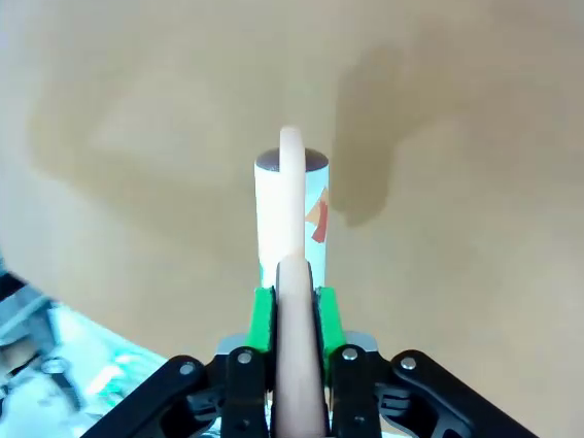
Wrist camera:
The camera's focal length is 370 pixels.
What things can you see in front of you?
I can see a pale rod between my gripper's jaws, a cylinder with a dark top behind it, and some blurry items in the lower left corner.

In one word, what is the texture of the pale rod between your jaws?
Smooth

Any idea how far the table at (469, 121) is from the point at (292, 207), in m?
0.175 m

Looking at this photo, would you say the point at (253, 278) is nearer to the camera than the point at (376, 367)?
No.

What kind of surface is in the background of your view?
The background is a plain beige surface with soft shadows on it.

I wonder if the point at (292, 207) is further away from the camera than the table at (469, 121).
No.

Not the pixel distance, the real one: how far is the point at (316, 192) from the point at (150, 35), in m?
I'd say 0.262 m.

